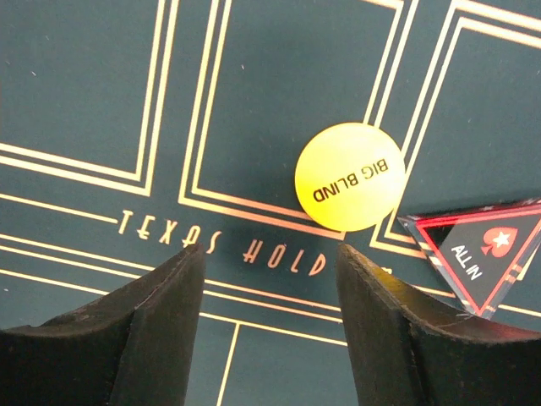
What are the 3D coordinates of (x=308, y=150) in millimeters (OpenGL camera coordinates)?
(16, 22, -158)

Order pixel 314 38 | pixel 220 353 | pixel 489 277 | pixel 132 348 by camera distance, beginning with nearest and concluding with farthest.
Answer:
pixel 132 348
pixel 314 38
pixel 489 277
pixel 220 353

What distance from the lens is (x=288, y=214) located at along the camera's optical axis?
169 mm

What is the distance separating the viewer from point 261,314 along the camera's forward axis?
0.605 feet

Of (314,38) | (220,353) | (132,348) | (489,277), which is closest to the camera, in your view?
(132,348)

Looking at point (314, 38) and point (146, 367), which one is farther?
point (314, 38)

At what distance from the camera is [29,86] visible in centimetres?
15.4

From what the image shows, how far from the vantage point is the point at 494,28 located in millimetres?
145

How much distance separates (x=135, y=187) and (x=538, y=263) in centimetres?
19.4

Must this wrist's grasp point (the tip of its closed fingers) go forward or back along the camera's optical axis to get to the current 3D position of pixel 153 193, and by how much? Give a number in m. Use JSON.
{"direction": "forward", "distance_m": 0.019}

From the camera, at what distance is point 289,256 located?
17.5 cm

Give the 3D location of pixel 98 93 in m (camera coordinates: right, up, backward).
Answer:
(-0.072, 0.046, -0.155)

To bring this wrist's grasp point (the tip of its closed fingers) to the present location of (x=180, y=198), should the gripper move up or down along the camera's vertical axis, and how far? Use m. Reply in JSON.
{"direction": "up", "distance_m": 0.030}

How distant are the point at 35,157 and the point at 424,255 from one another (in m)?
0.182

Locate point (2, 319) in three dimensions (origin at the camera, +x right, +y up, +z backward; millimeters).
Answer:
(-139, -60, -188)

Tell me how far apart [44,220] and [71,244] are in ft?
0.054

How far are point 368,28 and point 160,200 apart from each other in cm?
11.5

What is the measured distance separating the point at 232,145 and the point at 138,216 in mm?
55

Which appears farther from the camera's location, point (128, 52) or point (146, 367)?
point (128, 52)

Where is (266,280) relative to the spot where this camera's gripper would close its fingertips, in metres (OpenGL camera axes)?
(-0.001, -0.009, -0.031)

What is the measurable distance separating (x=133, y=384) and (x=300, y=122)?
118mm

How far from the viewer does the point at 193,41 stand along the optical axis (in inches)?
5.84

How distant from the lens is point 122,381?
0.212ft

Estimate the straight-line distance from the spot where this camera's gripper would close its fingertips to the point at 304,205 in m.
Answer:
0.036

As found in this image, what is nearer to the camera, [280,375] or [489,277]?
[489,277]

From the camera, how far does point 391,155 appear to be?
0.517 ft

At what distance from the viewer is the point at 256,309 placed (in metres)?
0.184
